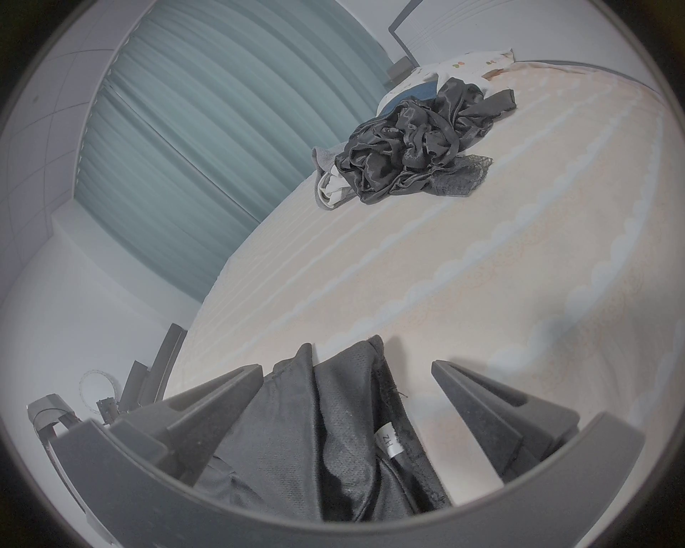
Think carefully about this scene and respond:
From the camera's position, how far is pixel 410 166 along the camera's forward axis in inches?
8.46

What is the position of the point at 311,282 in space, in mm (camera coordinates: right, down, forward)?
(-44, 11, 263)

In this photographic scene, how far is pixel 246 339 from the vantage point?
0.981ft

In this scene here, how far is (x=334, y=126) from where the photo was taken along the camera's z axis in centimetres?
119.3

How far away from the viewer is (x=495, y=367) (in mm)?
78

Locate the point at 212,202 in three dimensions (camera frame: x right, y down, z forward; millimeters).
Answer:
(-1206, -670, 1429)

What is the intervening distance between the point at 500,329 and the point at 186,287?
2.903 metres

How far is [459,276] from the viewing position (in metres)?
0.125

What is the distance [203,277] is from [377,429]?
2.543m

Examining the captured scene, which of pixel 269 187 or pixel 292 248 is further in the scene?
pixel 269 187

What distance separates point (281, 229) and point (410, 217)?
1.703 feet

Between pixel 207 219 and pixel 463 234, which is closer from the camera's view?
pixel 463 234

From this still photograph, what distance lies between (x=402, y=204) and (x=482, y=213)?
0.353ft

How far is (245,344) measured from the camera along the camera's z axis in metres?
0.291

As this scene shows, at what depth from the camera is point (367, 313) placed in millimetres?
165

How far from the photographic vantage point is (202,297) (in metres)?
2.154

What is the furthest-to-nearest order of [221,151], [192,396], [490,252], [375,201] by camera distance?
[221,151] > [375,201] > [490,252] > [192,396]

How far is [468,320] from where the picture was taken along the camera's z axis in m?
0.104

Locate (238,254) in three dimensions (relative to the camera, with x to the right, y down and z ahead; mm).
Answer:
(-679, -129, 1103)

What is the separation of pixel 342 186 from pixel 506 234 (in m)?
0.285

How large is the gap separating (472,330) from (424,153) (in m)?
0.217

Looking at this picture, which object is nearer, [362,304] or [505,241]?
[505,241]

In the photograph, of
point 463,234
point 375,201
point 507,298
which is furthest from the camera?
point 375,201
